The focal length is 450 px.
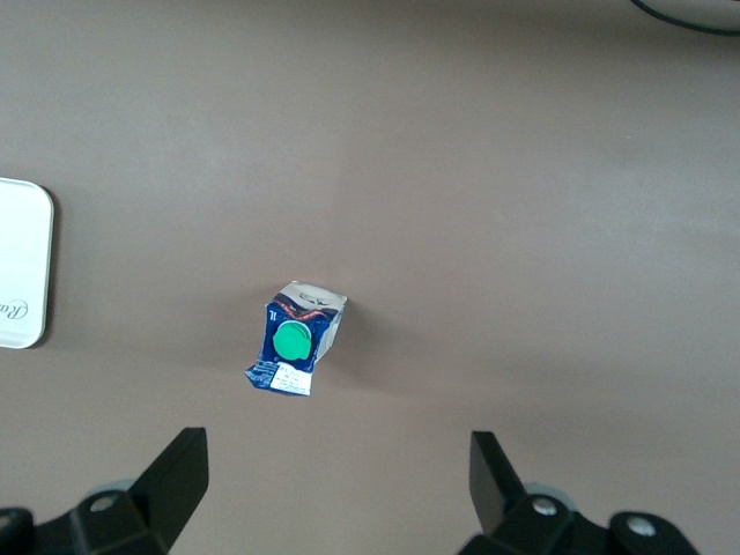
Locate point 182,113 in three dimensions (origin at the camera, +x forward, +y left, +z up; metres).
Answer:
(0.567, 0.244, 0.211)

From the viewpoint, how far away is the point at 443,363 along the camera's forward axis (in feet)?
1.938

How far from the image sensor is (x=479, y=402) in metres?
0.595

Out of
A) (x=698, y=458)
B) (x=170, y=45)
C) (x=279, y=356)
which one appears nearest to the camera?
(x=279, y=356)

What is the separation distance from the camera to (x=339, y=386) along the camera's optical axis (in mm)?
596

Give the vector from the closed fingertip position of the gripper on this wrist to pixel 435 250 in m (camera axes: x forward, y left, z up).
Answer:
(0.414, -0.091, 0.097)

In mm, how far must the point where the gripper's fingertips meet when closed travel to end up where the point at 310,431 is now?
468

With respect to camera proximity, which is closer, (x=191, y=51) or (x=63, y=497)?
(x=191, y=51)

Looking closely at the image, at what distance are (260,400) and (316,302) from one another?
19.6cm

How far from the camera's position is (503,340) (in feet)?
1.925

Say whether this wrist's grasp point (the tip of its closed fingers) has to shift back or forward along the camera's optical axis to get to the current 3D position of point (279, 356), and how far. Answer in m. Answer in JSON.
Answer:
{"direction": "forward", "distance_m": 0.227}

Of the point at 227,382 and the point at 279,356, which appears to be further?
the point at 227,382

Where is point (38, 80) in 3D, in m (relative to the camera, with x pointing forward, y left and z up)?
(0.566, 0.427, 0.254)

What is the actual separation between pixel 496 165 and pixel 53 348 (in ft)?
2.081

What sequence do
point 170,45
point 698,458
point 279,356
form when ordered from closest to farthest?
point 279,356 → point 170,45 → point 698,458

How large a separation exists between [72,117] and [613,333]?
0.756 meters

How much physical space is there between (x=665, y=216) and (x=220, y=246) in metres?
0.576

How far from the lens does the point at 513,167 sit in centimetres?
56.7

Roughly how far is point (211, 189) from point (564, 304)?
48.3 centimetres

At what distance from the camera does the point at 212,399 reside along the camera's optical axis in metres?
0.601

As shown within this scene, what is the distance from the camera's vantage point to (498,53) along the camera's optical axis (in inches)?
21.82

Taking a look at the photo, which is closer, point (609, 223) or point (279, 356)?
point (279, 356)

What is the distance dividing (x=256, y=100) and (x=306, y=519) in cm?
56.5

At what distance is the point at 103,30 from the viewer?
22.03 inches

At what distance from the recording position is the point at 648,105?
0.557 meters

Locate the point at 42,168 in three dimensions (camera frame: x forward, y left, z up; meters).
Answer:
(0.576, 0.430, 0.145)

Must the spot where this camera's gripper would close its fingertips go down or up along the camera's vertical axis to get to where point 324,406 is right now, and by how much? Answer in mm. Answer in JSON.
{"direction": "down", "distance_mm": 110}
